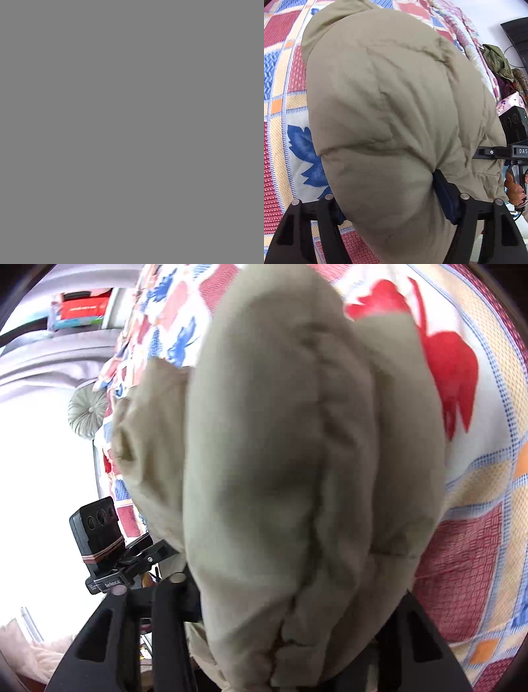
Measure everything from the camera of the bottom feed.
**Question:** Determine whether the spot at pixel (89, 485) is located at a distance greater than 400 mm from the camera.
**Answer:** Yes.

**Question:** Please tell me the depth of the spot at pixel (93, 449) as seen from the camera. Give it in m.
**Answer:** 0.92 m from the camera.

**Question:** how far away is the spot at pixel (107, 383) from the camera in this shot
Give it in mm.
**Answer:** Roughly 716 mm from the viewpoint.

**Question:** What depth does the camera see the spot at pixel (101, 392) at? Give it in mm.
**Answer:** 796 mm from the camera.

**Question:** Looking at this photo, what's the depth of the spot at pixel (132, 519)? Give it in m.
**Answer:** Looks like 0.74 m.

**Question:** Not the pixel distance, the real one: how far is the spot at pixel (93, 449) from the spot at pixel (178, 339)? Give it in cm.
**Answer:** They're about 106 cm apart.

